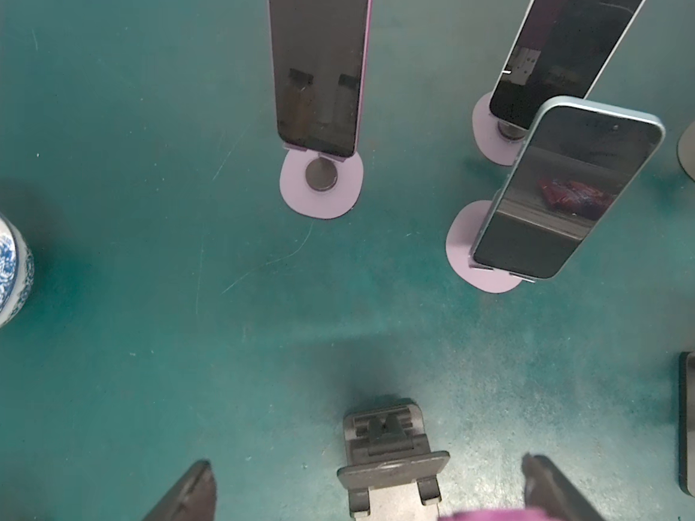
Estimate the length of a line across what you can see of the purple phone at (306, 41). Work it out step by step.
Physical span ≈ 6.3 cm
Opposite edges: (271, 41), (367, 41)
Span in the image = 367 − 271 = 96 px
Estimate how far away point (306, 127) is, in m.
0.305
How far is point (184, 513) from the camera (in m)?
0.080
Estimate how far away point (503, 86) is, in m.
0.343
